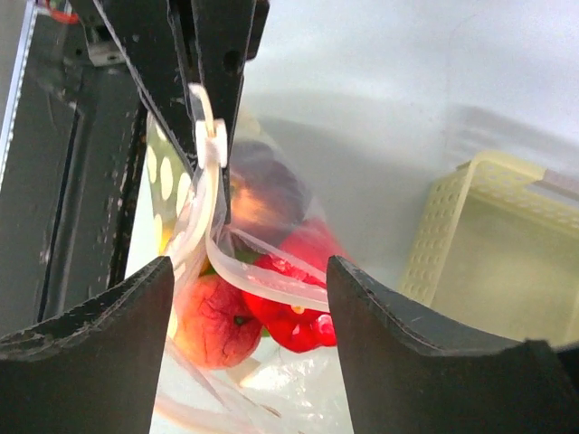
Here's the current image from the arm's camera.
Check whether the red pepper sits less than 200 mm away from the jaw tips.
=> Yes
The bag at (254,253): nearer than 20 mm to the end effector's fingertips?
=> No
